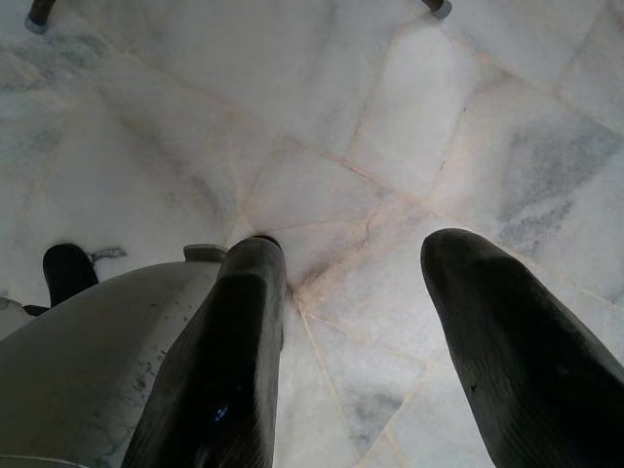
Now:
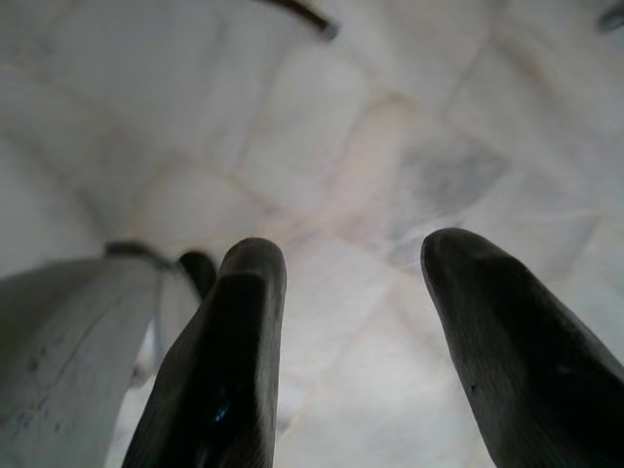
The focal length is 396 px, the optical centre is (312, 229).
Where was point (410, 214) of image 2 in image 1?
[521, 194]
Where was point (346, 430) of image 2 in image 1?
[458, 409]
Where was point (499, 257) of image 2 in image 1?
on the gripper
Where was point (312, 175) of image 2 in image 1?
[422, 158]
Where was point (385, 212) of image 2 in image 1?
[496, 192]
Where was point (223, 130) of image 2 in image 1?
[336, 114]
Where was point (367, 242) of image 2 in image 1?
[477, 223]
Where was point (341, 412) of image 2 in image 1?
[453, 392]
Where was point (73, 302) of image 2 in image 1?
hidden
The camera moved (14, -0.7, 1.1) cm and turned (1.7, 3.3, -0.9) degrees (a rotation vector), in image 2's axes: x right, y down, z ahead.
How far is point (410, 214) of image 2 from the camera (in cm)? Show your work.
Match in image 1: (521, 194)
Lens distortion: small
Without the rotation = (521, 194) rotated by (-1.7, -3.3, 0.9) degrees = (493, 210)
Shift in x = 493 - 410 = 83 px
Pixels from centre = 493 - 312 = 181 px
Depth = (focal length * move right - pixels from centre * move ahead) / shift = (396 * 14 - 181 * 1.1) / 83 = (5544 - 199.1) / 83 = 5344.9 / 83 = 64.4 cm
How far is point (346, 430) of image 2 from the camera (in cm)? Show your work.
Match in image 1: (458, 409)
Lens distortion: small
Without the rotation = (458, 409) rotated by (-1.7, -3.3, 0.9) degrees = (432, 422)
Shift in x = 432 - 346 = 86 px
Pixels from centre = 432 - 312 = 120 px
Depth = (focal length * move right - pixels from centre * move ahead) / shift = (396 * 14 - 120 * 1.1) / 86 = (5544 - 132) / 86 = 5412 / 86 = 62.9 cm
